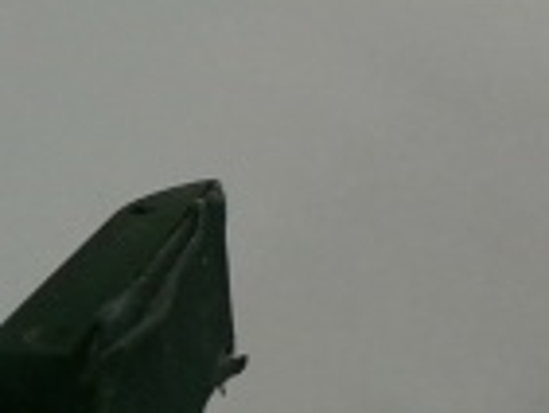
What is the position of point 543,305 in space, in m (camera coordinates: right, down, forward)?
(0.058, 0.022, 0.178)

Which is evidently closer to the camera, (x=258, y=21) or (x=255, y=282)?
(x=255, y=282)

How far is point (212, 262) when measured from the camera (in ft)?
0.313

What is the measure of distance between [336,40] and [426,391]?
0.102 meters

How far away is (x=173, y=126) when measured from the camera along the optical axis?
22.2 cm

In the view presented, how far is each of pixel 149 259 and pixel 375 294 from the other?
0.109m

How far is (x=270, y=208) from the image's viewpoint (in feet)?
0.666

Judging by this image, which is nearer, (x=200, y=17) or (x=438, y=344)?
(x=438, y=344)

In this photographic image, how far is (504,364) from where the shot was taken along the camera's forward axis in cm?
17.2

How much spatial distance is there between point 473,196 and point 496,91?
34mm

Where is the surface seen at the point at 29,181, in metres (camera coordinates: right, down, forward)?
(-0.057, -0.006, 0.218)

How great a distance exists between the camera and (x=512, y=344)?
0.572 feet

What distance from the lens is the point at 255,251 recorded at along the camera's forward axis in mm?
197

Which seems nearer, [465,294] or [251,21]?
[465,294]

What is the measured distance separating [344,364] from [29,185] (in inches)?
3.55

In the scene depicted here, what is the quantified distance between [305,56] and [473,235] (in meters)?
0.071

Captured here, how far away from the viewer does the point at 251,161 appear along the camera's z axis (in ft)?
0.695

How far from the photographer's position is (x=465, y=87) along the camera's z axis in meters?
0.216

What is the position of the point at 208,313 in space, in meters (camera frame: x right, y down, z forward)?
(-0.007, 0.011, 0.094)

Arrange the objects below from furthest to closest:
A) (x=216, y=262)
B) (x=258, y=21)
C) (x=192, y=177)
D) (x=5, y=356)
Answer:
(x=258, y=21)
(x=192, y=177)
(x=216, y=262)
(x=5, y=356)

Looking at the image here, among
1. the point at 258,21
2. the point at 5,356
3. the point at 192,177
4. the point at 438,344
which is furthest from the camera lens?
the point at 258,21

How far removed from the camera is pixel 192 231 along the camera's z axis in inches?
3.58
